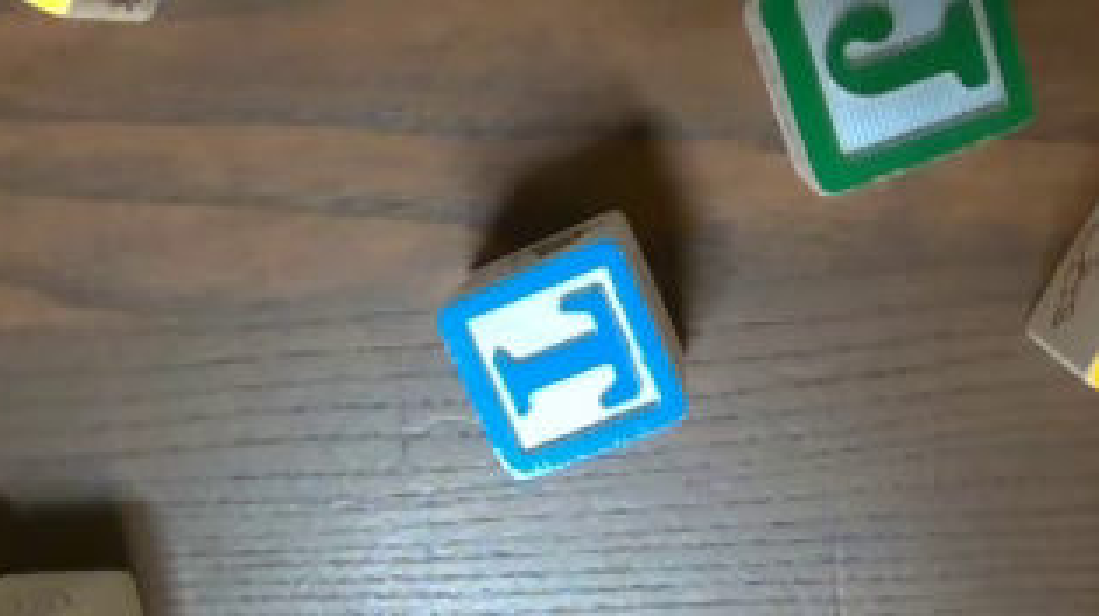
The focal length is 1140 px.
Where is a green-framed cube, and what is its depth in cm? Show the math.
Position in the image: (883, 36)
Opposite edges: (772, 95), (1010, 10)
Size in the image = √((1010 - 772)² + (95 - 10)²) = 253 px
Real size ≈ 3.2 cm
Depth = focal length × real size / size in the image = 1140 × 3.2 / 253 = 14.4 cm
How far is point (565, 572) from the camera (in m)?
0.214
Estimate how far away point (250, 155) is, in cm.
19.8
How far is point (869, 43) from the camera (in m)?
0.151
